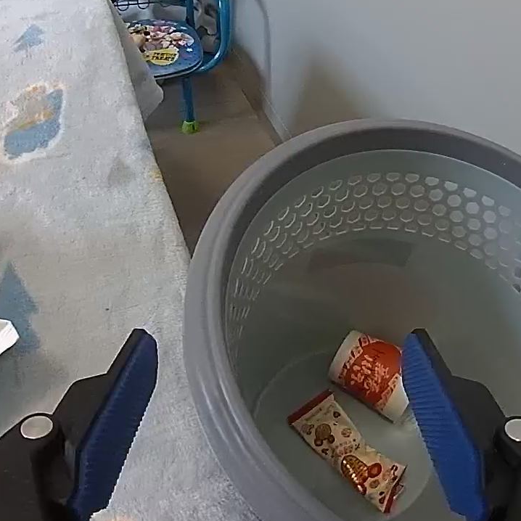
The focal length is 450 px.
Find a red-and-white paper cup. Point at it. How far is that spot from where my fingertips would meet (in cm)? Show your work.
Where the fingertips would meet: pixel (278, 353), depth: about 13.1 cm
Red-and-white paper cup: pixel (368, 373), depth: about 37.7 cm
Ahead = object depth - fingertip depth = 37.7 - 13.1 = 24.6 cm
Right of the fingertips: about 7.9 cm
Down from the fingertips: about 8.6 cm
Distance = sqrt(ahead^2 + right^2 + down^2) = sqrt(24.6^2 + 7.9^2 + 8.6^2) = 27.2 cm
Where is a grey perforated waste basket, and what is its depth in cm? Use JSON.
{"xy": [219, 248], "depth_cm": 18.9}
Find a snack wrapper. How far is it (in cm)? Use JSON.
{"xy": [350, 456], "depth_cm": 35.8}
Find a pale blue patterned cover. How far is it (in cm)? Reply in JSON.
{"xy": [45, 190], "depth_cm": 24.0}
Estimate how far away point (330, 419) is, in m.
0.38
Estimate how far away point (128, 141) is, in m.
0.27
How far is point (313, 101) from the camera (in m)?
0.74
